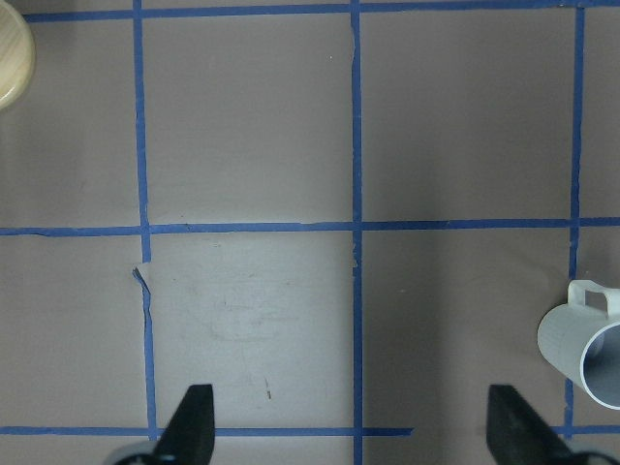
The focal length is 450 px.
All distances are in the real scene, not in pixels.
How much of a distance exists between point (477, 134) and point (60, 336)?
52.5 cm

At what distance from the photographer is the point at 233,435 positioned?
522 mm

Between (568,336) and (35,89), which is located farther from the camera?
(35,89)

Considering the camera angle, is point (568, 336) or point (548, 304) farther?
point (548, 304)

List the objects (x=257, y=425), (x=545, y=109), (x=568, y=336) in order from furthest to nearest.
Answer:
1. (x=257, y=425)
2. (x=545, y=109)
3. (x=568, y=336)

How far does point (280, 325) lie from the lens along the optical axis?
0.511 metres

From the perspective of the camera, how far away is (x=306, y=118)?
49.3 cm

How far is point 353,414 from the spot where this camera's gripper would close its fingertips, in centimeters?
38.8

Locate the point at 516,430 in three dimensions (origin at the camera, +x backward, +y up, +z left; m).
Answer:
(-0.124, -0.055, -0.056)

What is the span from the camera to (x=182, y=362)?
20.35 inches

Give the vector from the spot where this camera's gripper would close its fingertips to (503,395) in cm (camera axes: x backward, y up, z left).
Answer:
(2.5, 0.9, -4.5)

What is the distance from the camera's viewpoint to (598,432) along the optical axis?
510mm

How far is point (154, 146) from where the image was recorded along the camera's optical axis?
0.500 metres

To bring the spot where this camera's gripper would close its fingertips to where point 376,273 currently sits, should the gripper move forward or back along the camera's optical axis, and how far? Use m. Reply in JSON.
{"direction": "forward", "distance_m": 0.343}

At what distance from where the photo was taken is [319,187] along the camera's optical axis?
49.8 centimetres

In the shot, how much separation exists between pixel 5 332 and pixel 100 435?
0.163 meters

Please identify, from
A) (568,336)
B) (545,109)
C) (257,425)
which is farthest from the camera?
(257,425)

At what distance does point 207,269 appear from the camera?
0.508 m

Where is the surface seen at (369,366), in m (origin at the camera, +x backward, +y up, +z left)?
(-0.511, -0.154, -0.063)

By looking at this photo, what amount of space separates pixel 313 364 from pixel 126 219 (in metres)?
0.269

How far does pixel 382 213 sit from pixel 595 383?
0.276 m

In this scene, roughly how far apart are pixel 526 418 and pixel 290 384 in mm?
421

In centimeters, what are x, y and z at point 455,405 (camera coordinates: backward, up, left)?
(-51.2, -19.9, -16.2)

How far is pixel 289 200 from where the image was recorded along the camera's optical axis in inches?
19.69

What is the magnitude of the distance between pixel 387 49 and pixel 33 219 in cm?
44.0

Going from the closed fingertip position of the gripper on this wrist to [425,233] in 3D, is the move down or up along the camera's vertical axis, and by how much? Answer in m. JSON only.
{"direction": "up", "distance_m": 0.056}
